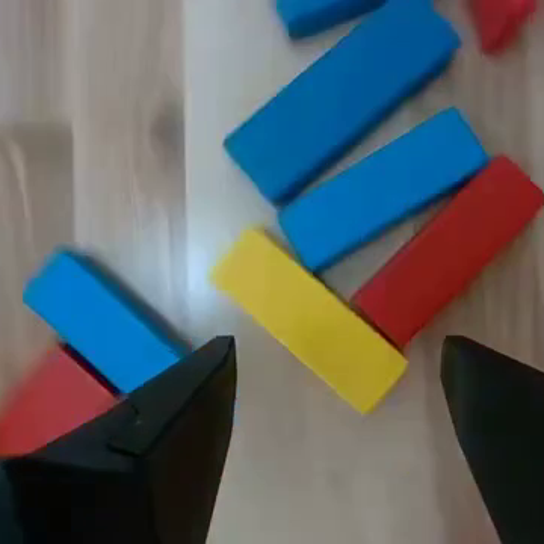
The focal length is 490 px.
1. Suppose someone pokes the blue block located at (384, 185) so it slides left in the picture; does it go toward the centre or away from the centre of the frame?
Toward the centre
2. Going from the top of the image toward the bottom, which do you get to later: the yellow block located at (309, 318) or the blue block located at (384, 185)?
The yellow block
